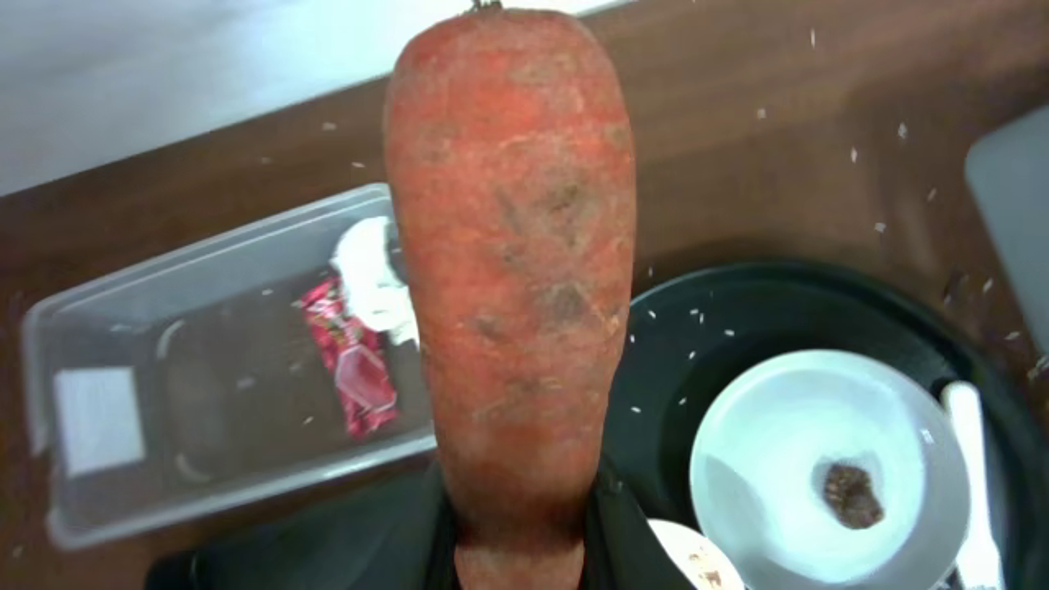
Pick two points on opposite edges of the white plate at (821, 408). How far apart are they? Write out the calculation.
Real size ~ 18.8 cm
Opposite edges: (690, 470), (962, 470)
Size in the image = 962 - 690 = 272 px
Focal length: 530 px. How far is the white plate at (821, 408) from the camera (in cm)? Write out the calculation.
Depth = focal length * real size / size in the image = 530 * 18.8 / 272 = 36.6 cm
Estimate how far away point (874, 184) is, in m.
0.42
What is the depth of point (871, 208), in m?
0.41
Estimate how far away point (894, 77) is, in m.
0.42
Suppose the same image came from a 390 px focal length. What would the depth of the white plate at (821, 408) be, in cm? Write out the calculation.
Depth = focal length * real size / size in the image = 390 * 18.8 / 272 = 27.0 cm
